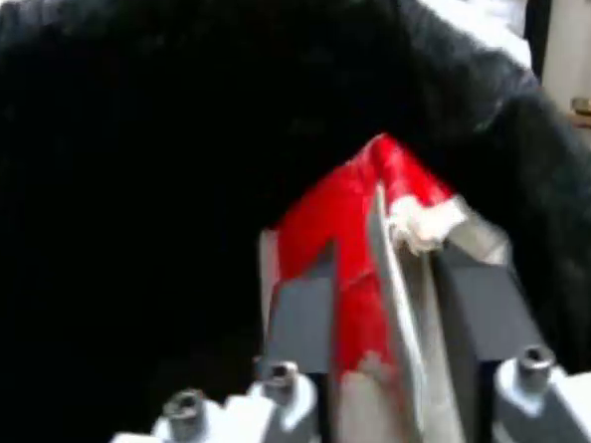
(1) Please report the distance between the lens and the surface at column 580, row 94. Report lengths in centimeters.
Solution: Roughly 122.2 cm.
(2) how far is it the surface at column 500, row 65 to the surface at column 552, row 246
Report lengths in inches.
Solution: About 1.9 in.
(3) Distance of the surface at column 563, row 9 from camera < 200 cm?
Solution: Yes
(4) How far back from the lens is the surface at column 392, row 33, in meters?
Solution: The depth is 0.174 m.
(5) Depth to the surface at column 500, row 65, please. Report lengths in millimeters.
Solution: I'd say 159 mm.
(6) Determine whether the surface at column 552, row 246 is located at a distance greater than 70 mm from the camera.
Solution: Yes
